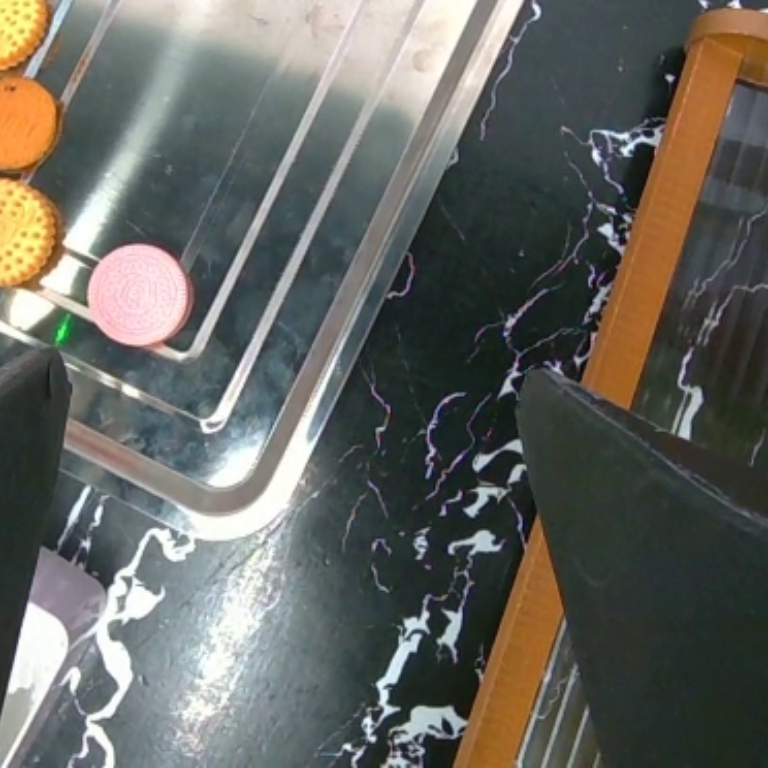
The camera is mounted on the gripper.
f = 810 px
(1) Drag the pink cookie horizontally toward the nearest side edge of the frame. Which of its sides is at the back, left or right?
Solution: Right.
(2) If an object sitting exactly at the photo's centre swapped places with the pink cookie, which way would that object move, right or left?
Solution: Left.
